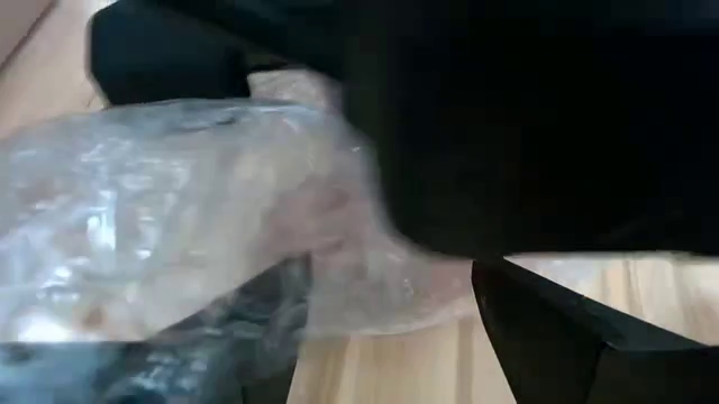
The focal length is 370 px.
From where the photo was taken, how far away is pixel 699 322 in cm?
17.6

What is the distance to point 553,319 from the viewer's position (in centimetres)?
6.9

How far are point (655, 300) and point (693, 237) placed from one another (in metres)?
0.172

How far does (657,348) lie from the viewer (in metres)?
0.054

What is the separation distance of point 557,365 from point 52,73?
1.088 feet

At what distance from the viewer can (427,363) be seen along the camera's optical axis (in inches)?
6.47

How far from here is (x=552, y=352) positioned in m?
0.070

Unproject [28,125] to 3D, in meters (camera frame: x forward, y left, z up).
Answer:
(0.225, 0.209, 0.050)

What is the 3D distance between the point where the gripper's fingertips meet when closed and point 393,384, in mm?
79

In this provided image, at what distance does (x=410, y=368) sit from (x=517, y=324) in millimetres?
94

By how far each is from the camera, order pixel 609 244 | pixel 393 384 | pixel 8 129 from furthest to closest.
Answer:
1. pixel 8 129
2. pixel 393 384
3. pixel 609 244

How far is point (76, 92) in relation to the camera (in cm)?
24.0

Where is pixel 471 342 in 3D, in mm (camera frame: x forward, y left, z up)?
(169, -51, -64)

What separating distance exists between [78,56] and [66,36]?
1.04 inches

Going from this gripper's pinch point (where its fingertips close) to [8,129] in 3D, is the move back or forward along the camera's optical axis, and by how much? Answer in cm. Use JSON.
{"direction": "forward", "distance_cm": 11.4}

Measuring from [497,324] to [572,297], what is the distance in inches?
0.87

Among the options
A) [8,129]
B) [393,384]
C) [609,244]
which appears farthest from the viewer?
[8,129]

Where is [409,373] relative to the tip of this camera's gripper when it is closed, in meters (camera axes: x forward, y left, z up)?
(0.053, -0.011, -0.056)

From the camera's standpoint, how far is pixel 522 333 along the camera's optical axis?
80 mm

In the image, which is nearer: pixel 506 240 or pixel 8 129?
pixel 506 240

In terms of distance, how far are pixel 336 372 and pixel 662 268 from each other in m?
0.177

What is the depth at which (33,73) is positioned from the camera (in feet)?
0.811

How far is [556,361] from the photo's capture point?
0.069 m

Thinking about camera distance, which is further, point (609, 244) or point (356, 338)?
point (356, 338)

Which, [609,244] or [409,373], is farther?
[409,373]

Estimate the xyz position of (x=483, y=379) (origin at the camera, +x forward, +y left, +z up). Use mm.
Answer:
(162, -54, -78)

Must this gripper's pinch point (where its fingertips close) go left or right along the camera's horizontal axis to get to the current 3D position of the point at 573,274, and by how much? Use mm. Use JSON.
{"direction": "right", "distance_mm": 99}
